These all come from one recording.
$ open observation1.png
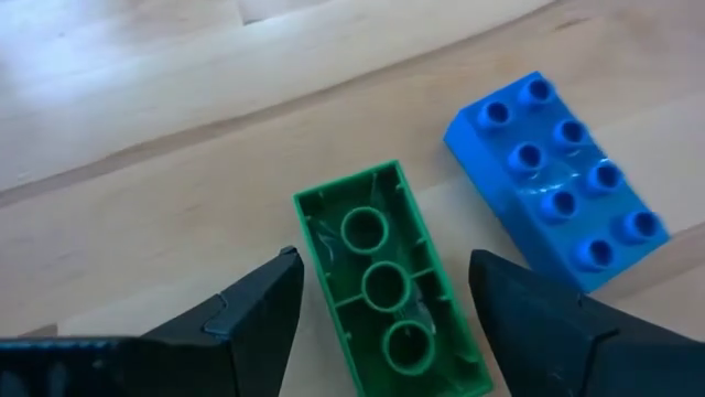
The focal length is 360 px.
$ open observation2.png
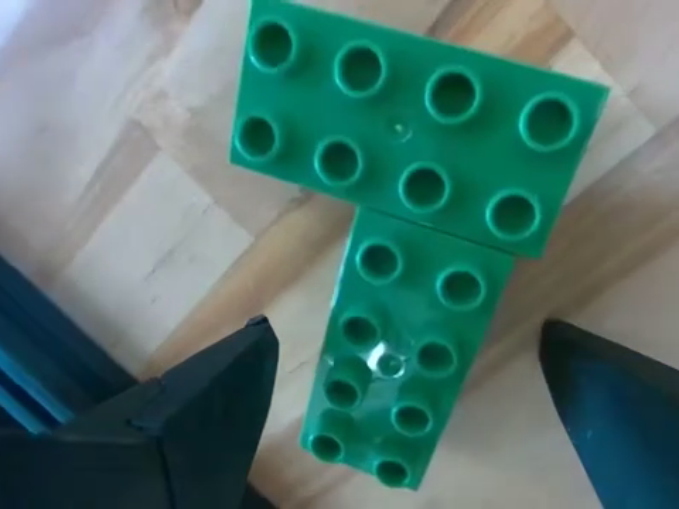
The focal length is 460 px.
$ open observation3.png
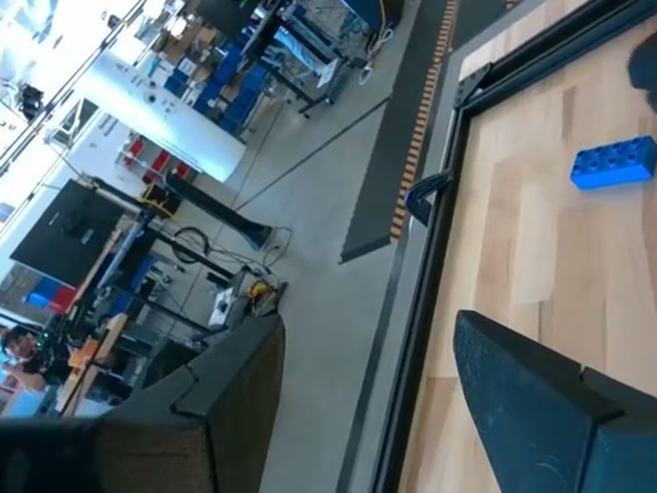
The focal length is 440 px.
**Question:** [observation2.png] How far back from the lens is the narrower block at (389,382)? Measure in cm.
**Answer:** The distance from the camera to the narrower block at (389,382) is 9.6 cm.

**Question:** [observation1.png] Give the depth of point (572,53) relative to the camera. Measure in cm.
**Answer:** Point (572,53) sits 14.1 cm from the camera.

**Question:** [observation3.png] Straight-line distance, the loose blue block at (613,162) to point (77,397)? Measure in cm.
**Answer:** The distance of the loose blue block at (613,162) from point (77,397) is about 274.9 cm.

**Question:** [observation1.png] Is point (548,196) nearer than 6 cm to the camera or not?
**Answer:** no

